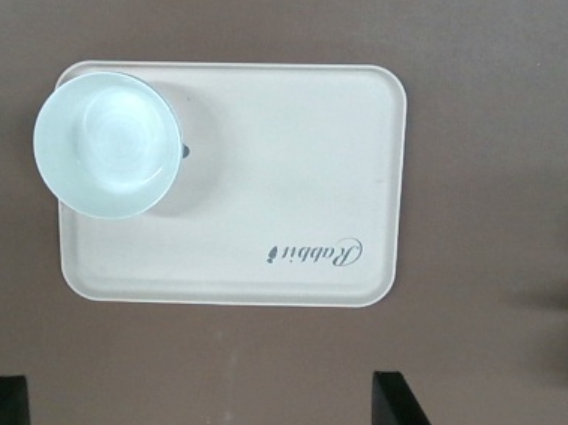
From where the picture was taken, the tray is about 53 cm away.
The breadth of the bowl is about 12 cm.
Relative to the camera, the bowl sits at a depth of 50 cm.
